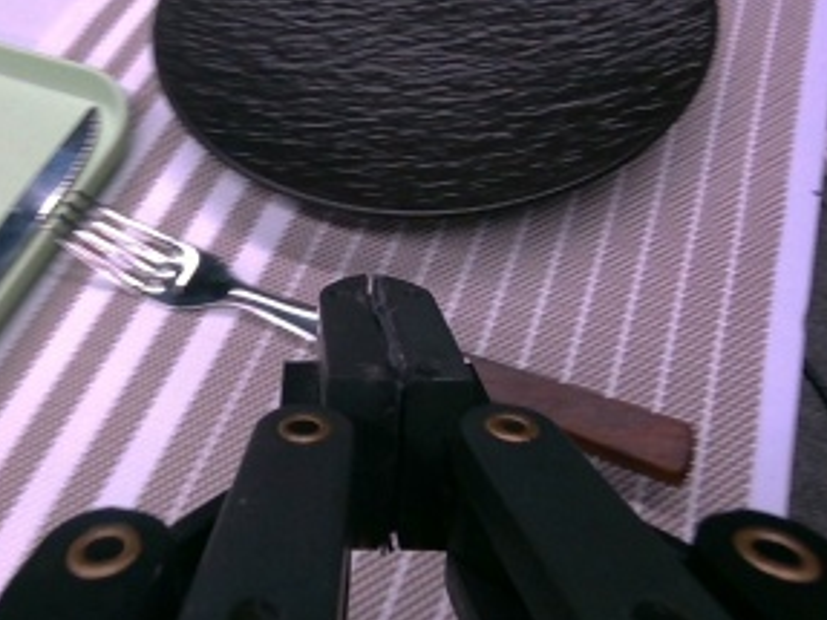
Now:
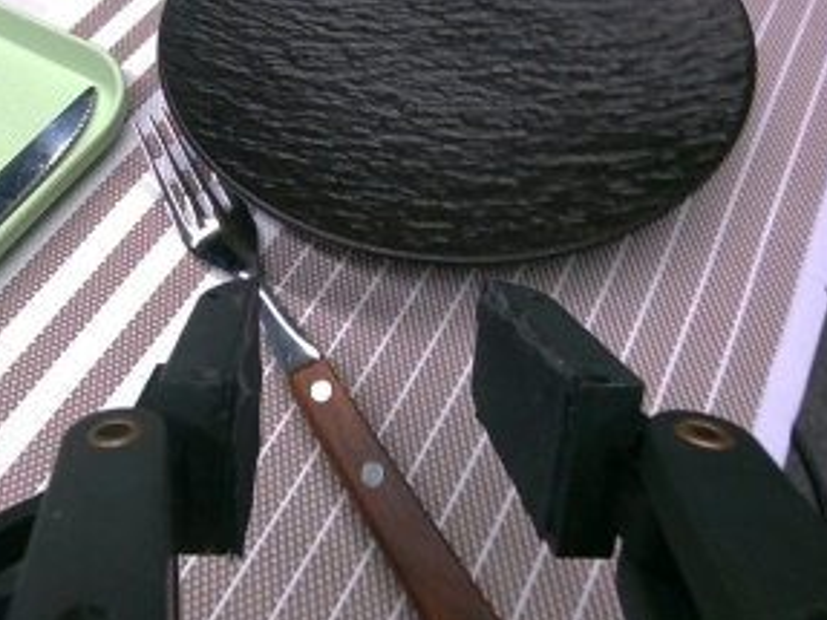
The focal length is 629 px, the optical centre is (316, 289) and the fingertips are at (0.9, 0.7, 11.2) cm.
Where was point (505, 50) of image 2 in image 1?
[478, 17]
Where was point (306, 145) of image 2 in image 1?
[308, 130]
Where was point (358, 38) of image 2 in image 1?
[339, 26]
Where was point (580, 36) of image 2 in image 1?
out of view
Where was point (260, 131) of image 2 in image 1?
[263, 122]
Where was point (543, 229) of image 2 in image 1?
[543, 171]
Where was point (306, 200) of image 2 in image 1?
[318, 178]
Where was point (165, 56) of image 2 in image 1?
[163, 65]
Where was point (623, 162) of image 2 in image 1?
[608, 101]
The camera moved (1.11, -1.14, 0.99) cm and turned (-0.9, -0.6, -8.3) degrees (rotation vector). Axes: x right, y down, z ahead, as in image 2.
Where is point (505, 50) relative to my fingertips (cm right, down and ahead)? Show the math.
Match in image 1: (478, 17)
Lens distortion: small
Corrected for the turn = (478, 17) rotated by (0.9, 0.6, 8.3) degrees = (525, 31)
Shift in x = 525 - 505 = 20 px
Pixels from centre = 525 - 316 = 209 px
Depth = (focal length × move right - pixels from centre × move ahead) / shift = (629 × 1.11 - 209 × 0.99) / 20 = (698.19 - 206.91) / 20 = 491.28 / 20 = 24.6 cm
Right of the camera = (x - centre x) × depth / focal length = (505 - 316) × 24.6 / 629 = 7.4 cm
Down from the camera = (y - centre y) × depth / focal length = (50 - 289) × 24.6 / 629 = -9.3 cm
Offset = (right, down, depth) - fingertips = (7.4, -9.3, 24.6) - (0.9, 0.7, 11.2) = (6.5, -10.0, 13.4) cm
If I closed now, would that point be between the fingertips? no
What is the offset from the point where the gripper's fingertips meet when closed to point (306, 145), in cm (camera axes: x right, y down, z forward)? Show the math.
Match in image 1: (308, 130)
Lens distortion: small
Corrected for the turn = (308, 130) rotated by (0.9, 0.6, 8.3) degrees = (338, 120)
Shift in x = 338 - 306 = 32 px
Pixels from centre = 338 - 316 = 22 px
Depth = (focal length × move right - pixels from centre × move ahead) / shift = (629 × 1.11 - 22 × 0.99) / 32 = (698.19 - 21.78) / 32 = 676.41 / 32 = 21.1 cm
Right of the camera = (x - centre x) × depth / focal length = (306 - 316) × 21.1 / 629 = -0.3 cm
Down from the camera = (y - centre y) × depth / focal length = (145 - 289) × 21.1 / 629 = -4.8 cm
Offset = (right, down, depth) - fingertips = (-0.3, -4.8, 21.1) - (0.9, 0.7, 11.2) = (-1.2, -5.5, 9.9) cm
If I closed now, would that point be between the fingertips? no
